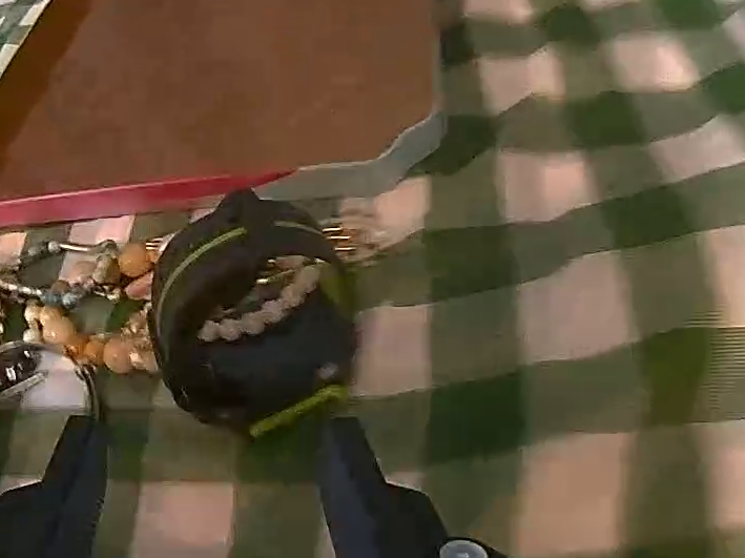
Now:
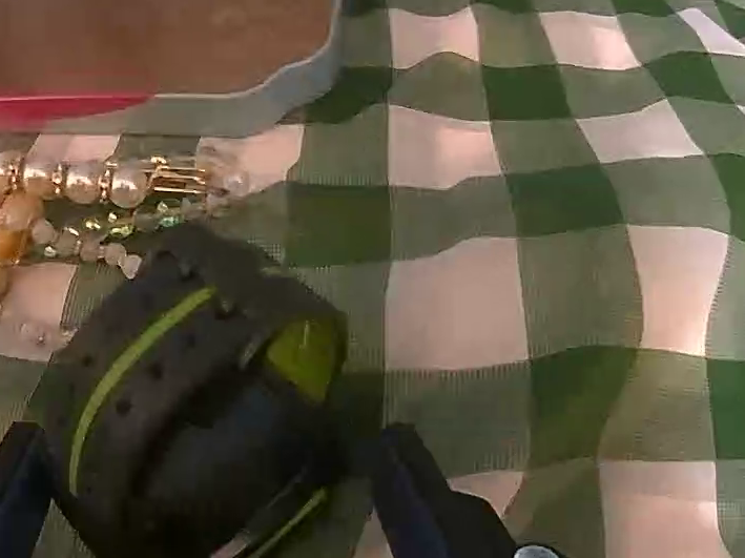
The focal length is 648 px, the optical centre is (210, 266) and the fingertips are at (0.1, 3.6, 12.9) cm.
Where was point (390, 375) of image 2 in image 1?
[524, 371]
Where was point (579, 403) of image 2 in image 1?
[672, 377]
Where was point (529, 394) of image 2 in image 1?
[631, 374]
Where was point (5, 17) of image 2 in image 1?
[123, 97]
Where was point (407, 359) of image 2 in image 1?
[534, 357]
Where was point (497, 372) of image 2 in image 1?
[604, 358]
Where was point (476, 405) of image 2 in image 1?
[590, 387]
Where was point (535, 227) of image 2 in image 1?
[628, 240]
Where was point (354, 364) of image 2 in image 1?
[496, 369]
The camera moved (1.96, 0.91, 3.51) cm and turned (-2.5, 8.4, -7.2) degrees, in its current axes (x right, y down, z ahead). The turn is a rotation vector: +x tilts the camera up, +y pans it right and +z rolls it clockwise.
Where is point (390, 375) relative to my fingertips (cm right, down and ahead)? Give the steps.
Match in image 1: (524, 371)
Lens distortion: too large to triangulate
Estimated depth ~ 13.2 cm
Right of the camera ~ 3.8 cm
Down from the camera ~ 2.3 cm
Offset = (right, down, depth) - fingertips = (3.8, 2.3, 13.2) - (0.1, 3.6, 12.9) = (3.7, -1.3, 0.3) cm
If I closed now, would that point be between the fingertips? maybe
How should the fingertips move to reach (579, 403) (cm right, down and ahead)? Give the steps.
Match in image 1: (672, 377)
Lens distortion: too large to triangulate
Estimated depth ~ 11.7 cm
Right of the camera ~ 7.7 cm
Down from the camera ~ 2.8 cm
Offset = (right, down, depth) - fingertips = (7.7, 2.8, 11.7) - (0.1, 3.6, 12.9) = (7.6, -0.8, -1.2) cm
If I closed now, would that point be between the fingertips? no
